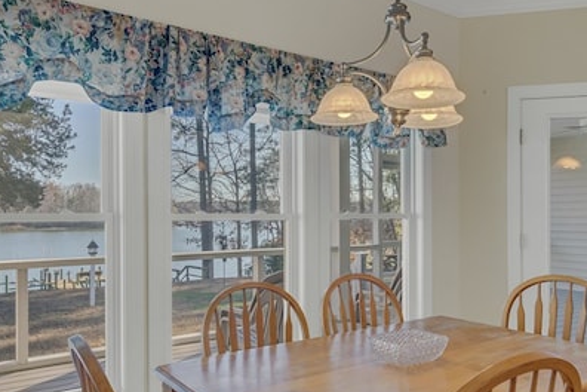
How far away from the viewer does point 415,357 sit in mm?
1744

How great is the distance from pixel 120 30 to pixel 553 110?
292 cm

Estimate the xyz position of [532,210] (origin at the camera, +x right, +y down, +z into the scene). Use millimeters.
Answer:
(1653, 104, 3745)

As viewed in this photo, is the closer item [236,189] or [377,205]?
[236,189]

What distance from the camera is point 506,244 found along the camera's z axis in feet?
12.4

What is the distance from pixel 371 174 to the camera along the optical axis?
349 cm

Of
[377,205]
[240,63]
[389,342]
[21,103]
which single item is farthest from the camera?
[377,205]

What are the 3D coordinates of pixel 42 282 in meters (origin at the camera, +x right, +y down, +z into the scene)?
(-1.10, 0.38, 2.23)

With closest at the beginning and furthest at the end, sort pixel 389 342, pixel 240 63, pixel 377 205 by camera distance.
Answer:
pixel 389 342 < pixel 240 63 < pixel 377 205

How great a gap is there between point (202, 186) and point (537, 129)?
7.99 ft

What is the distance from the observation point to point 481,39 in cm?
389

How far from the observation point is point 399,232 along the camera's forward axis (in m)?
3.63

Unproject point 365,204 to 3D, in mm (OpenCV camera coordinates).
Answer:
(461, 57, 3445)

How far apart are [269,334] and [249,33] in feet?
5.06

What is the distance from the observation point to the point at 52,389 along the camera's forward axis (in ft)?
7.30

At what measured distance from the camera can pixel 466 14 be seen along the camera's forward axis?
3880 mm

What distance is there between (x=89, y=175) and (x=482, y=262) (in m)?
2.74

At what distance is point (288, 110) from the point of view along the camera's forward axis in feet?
9.27

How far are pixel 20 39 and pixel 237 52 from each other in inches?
39.9

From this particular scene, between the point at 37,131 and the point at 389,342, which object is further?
the point at 37,131

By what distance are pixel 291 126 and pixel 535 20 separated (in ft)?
6.90

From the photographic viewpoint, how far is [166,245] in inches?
96.8
